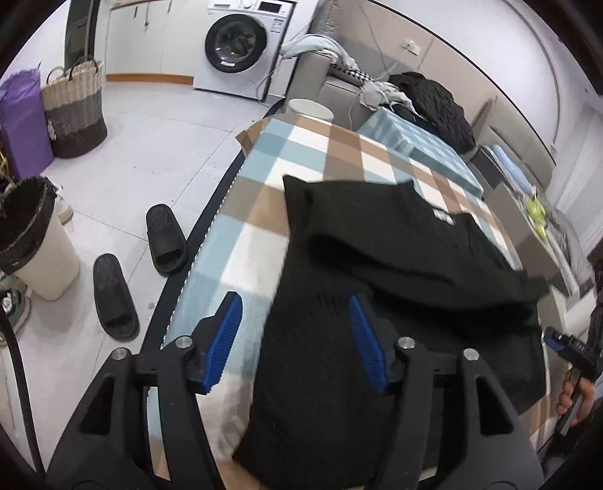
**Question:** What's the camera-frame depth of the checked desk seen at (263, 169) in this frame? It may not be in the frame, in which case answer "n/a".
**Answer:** about 30.6cm

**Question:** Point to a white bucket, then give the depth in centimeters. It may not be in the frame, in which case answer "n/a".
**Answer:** (310, 109), 137.4cm

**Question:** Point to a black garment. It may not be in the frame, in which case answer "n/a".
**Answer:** (377, 301)

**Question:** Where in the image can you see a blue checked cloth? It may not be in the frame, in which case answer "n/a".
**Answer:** (414, 147)

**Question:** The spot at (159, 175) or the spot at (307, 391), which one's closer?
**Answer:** the spot at (307, 391)

